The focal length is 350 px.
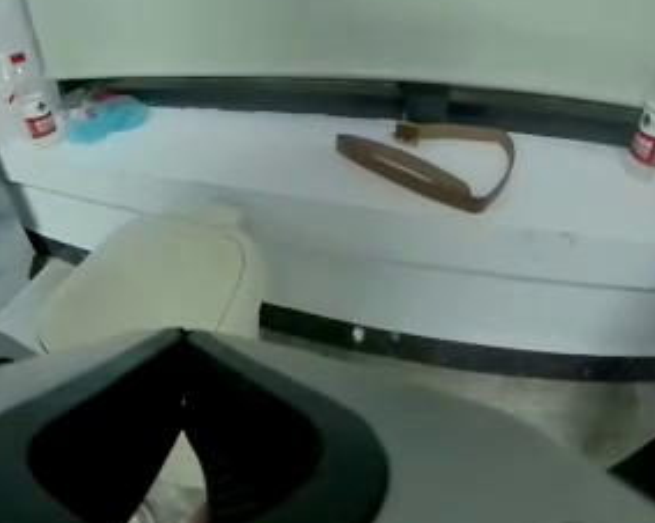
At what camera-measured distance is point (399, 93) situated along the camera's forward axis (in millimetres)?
685

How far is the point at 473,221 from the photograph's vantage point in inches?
20.02

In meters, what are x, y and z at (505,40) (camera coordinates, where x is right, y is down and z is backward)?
(0.314, -0.325, -0.511)

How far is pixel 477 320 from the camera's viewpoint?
0.656 meters

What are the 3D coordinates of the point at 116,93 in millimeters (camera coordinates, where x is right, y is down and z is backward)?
(-517, -418, -705)

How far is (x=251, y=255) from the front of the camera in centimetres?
42.0

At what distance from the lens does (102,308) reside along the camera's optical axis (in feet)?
1.079

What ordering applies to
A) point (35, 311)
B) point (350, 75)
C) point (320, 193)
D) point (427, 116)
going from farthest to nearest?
point (35, 311) → point (427, 116) → point (350, 75) → point (320, 193)

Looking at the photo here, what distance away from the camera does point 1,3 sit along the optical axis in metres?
0.394

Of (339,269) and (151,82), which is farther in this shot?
(151,82)

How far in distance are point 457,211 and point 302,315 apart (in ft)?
1.164

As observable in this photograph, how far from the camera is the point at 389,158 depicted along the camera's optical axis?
56.0 cm

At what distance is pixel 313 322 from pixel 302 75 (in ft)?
1.559

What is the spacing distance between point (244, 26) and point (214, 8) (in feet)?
0.219

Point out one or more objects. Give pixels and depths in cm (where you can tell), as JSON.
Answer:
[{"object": "brown strap", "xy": [431, 170], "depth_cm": 53.9}, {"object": "white ledge", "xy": [552, 214]}]

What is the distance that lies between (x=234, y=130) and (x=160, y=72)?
0.667 feet

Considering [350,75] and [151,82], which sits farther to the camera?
[151,82]

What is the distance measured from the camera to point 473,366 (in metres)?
0.776
